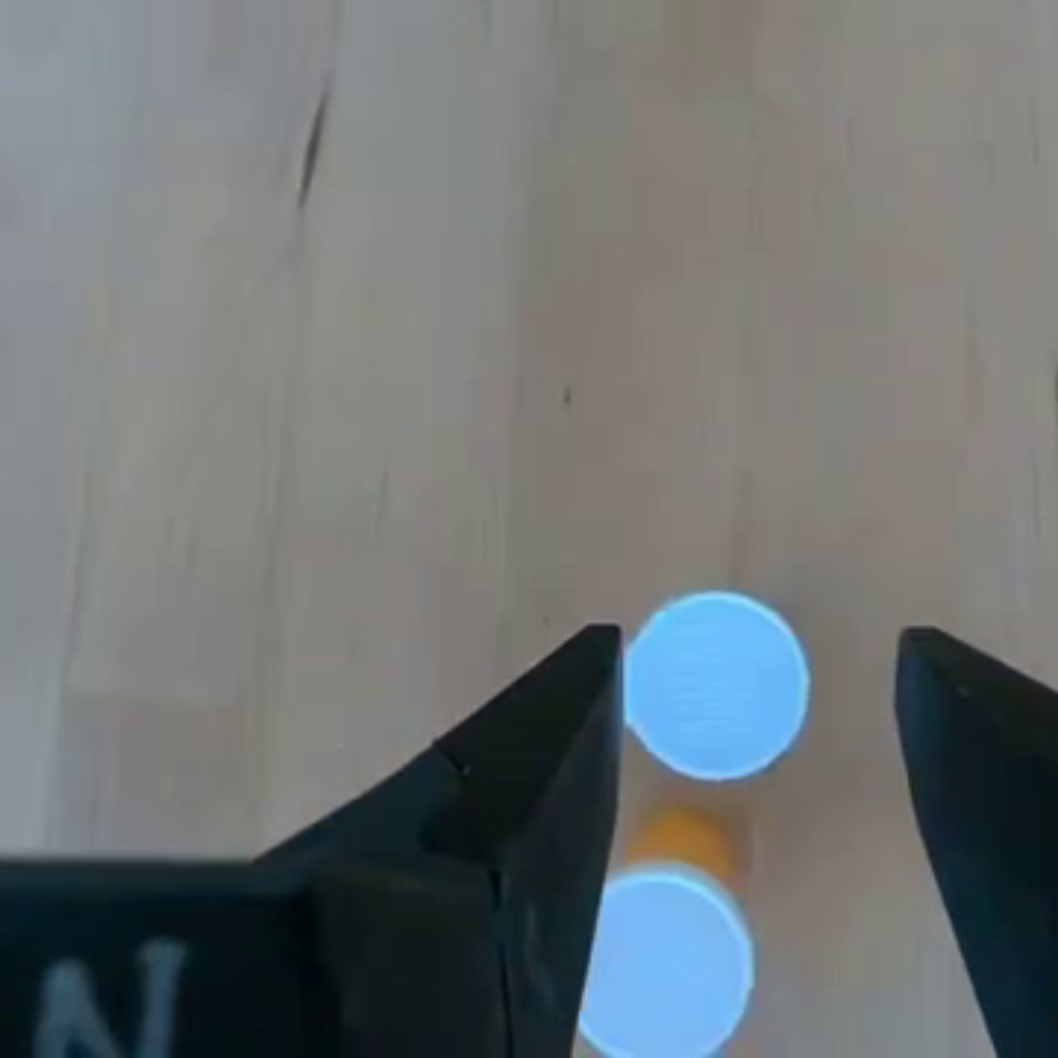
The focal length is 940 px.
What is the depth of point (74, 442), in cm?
20.5
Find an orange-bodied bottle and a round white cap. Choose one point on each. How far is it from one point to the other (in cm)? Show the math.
Orange-bodied bottle: pixel (674, 938), depth: about 12.5 cm
Round white cap: pixel (718, 686), depth: about 12.8 cm
Gap in the image plane: about 3.4 cm
Depth gap = 12.8 - 12.5 = 0.3 cm
Total distance = sqrt(gap in the image plane^2 + depth gap^2) = sqrt(3.4^2 + 0.3^2) = 3.4 cm
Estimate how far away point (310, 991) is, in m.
0.040
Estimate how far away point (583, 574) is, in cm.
19.3
